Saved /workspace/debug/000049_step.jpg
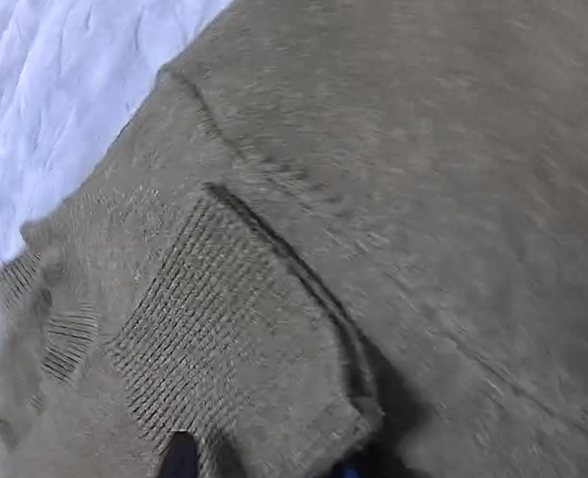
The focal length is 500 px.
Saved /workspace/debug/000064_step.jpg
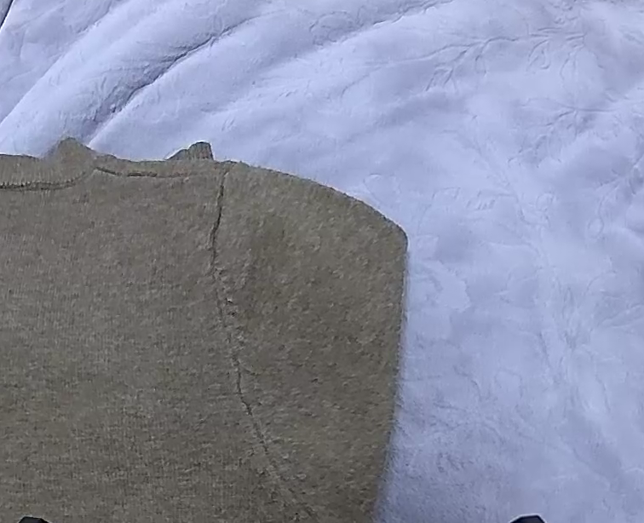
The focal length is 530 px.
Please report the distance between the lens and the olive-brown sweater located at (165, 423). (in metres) 0.175
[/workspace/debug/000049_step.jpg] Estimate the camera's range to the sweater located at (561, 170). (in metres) 0.079
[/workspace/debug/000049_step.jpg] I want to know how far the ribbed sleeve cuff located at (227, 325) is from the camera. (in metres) 0.117
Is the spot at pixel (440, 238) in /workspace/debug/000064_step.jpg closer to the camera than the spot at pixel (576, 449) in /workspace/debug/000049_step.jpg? no
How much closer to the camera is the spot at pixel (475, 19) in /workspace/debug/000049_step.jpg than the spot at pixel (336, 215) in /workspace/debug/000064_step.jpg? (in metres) 0.116
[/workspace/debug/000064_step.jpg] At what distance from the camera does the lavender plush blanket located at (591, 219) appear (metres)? 0.233
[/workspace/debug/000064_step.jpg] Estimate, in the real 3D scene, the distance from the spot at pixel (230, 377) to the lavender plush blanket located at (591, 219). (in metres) 0.184
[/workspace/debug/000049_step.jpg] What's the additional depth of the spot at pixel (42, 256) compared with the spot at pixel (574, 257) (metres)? 0.122
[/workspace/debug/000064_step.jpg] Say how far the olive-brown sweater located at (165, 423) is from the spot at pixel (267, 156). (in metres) 0.129
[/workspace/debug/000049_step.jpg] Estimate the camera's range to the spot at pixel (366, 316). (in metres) 0.096
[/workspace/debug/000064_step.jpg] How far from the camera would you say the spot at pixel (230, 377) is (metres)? 0.182
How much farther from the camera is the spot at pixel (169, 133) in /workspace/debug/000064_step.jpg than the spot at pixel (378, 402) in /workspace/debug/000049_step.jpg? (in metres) 0.155
